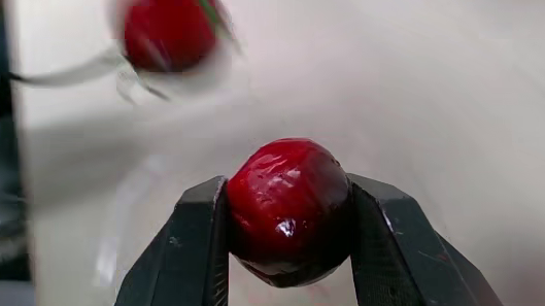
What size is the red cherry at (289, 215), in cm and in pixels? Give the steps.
Actual size ≈ 3.2 cm
Opposite edges: (287, 139), (292, 285)
Apparent size = sqrt((292 - 287)^2 + (285 - 139)^2) = 146 px
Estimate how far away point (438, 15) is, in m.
0.377
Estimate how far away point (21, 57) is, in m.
0.400
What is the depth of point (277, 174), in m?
0.083
